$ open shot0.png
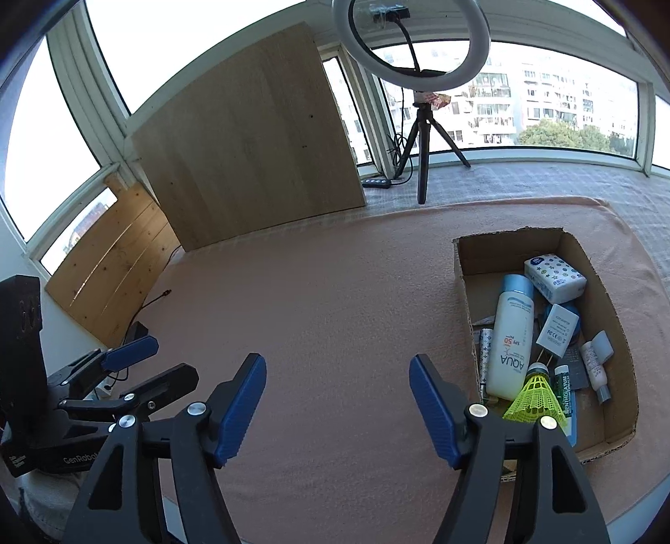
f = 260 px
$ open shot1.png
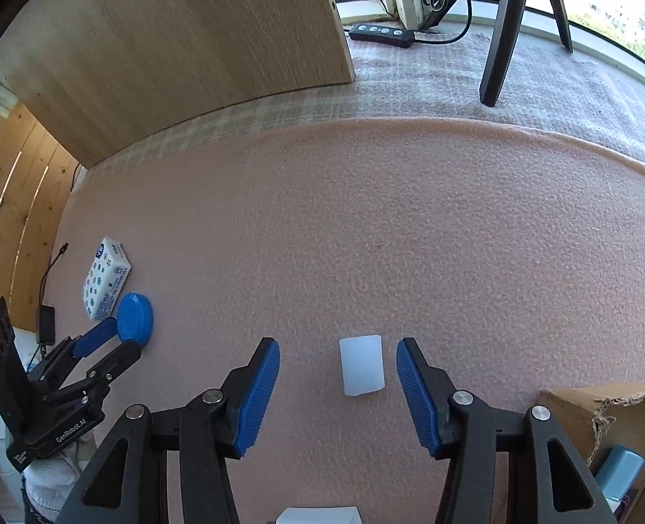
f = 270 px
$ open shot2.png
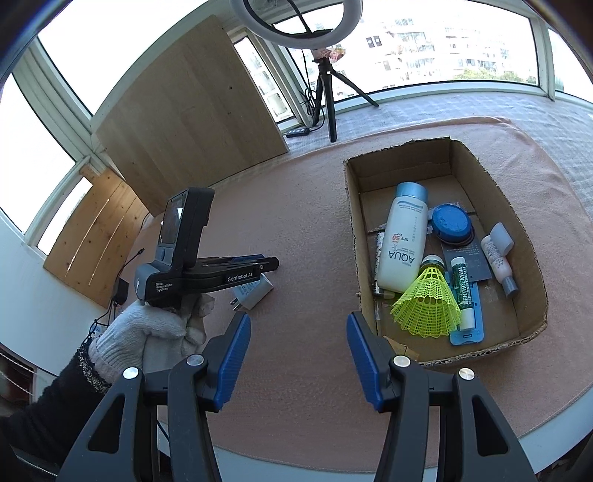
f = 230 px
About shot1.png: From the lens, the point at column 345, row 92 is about 19.9 centimetres away.
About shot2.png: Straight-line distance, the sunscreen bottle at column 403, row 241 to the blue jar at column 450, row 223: 6.6 centimetres.
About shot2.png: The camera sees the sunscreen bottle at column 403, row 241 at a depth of 21.6 centimetres.
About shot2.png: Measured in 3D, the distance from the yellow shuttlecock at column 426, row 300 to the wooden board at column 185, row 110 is 61.9 centimetres.
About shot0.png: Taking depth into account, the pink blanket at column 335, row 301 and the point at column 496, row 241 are 23.1 centimetres apart.
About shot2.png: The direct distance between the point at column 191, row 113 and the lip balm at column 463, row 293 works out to 63.0 centimetres.
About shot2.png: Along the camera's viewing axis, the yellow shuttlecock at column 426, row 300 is 16.7 centimetres out.
